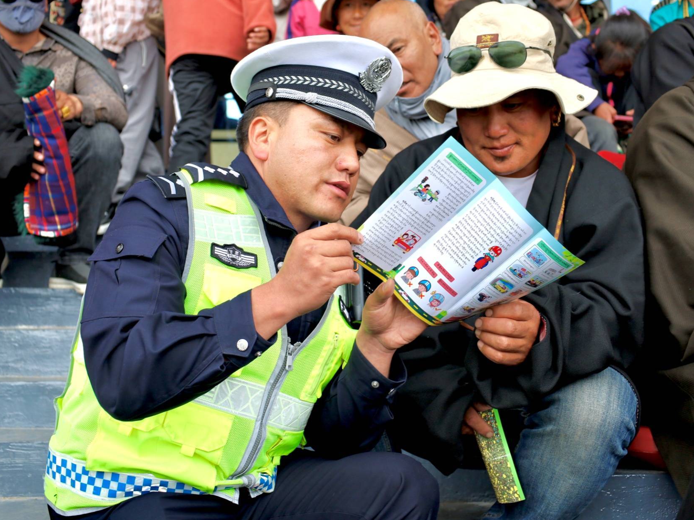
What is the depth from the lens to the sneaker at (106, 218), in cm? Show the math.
Edges: (114, 203), (99, 236)
Actual size across the line of sight ≈ 22.8 cm
Size in the image = sqrt((114 - 99)^2 + (236 - 203)^2) = 36 px
Focal length ≈ 790 px
Distance from the camera = focal length * actual size / size in the image = 790 * 22.8 / 36 = 500.3 cm
